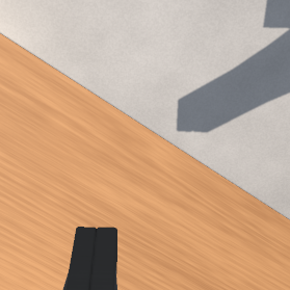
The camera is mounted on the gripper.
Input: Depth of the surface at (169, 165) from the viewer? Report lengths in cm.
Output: Looks like 19.3 cm.
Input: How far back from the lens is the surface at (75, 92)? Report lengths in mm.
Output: It's roughly 177 mm from the lens.
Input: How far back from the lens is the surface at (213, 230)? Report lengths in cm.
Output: Roughly 21.1 cm from the viewpoint.
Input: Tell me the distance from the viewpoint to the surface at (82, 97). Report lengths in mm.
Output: 178 mm, roughly.
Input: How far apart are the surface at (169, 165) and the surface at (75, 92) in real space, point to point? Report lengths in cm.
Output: Best guess: 5.1 cm.
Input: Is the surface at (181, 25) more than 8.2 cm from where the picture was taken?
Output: yes
